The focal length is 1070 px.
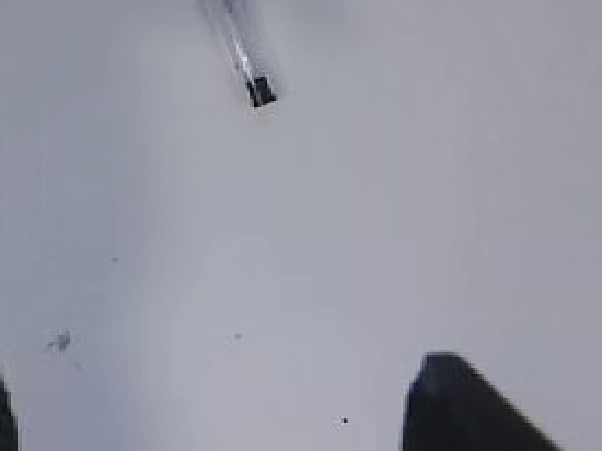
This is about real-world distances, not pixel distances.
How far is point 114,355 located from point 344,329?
75 millimetres

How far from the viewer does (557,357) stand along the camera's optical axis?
35.8 cm

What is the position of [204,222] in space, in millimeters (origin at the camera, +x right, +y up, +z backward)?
(-31, 1, -344)

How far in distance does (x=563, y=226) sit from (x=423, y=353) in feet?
0.199

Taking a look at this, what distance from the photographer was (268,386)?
351 mm

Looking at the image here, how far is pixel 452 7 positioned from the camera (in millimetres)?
345

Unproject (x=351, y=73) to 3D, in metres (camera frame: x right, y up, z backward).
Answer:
(0.016, 0.049, -0.344)

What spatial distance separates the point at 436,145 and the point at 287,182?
4.9 centimetres

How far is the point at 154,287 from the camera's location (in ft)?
1.131

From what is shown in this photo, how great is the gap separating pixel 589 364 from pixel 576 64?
0.096 meters

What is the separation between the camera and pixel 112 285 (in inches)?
13.53

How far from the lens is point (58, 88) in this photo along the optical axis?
13.24 inches

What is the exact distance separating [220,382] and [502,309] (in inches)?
3.70

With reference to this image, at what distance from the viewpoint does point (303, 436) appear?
0.353 metres

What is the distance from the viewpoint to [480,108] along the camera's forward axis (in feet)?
1.144

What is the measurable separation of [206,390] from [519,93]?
0.455ft

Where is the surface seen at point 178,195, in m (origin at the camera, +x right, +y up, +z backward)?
(-0.039, 0.009, -0.343)

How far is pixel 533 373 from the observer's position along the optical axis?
1.174 feet
